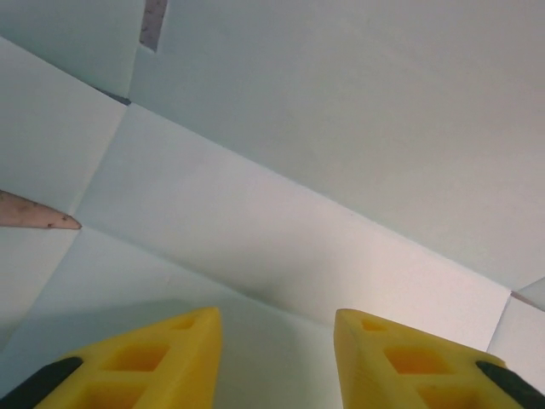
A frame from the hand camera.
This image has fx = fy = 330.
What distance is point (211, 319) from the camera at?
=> 3.3 inches
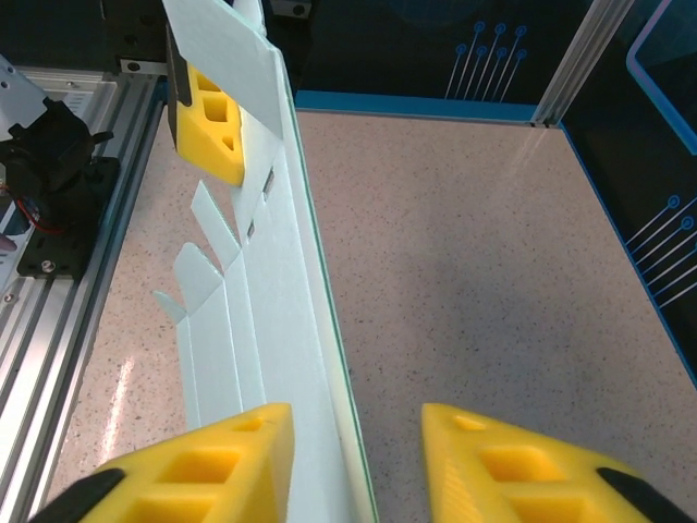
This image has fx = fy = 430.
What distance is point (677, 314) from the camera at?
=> 22.2 inches
